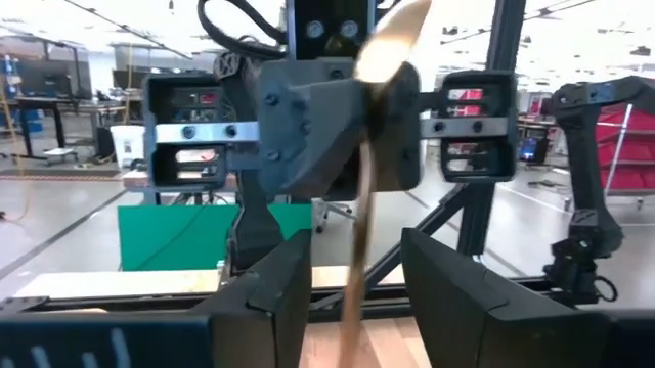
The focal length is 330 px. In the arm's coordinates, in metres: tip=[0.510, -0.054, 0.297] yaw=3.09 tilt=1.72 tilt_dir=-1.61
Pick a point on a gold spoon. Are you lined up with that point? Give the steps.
Gold spoon: at (387, 47)
Where the gripper would land if lowered vertically: (360, 244)
Gap right in the picture ≈ 0.002 m
Gap up in the picture ≈ -0.009 m, after correcting for the viewing angle (in raw pixels, the point is above the landing spot)
Picture right, in the arm's axes = (cos(yaw), sin(yaw)) = (cos(3.09), sin(3.09)) = (-0.999, 0.052)
Picture up, in the arm's axes = (-sin(yaw), cos(yaw)) = (-0.052, -0.999)
Move = gap right * picture right + gap up * picture up = 0.002 * (-0.999, 0.052) + (-0.009) * (-0.052, -0.999) = (-0.002, 0.009) m
Target = tip + move = (0.510, -0.054) + (-0.002, 0.009) = (0.508, -0.045) m
Length of the move = sqrt((-0.002)^2 + 0.009^2) = 0.009 m
Lined up (within 0.02 m)? 0.009 < 0.02, so yes
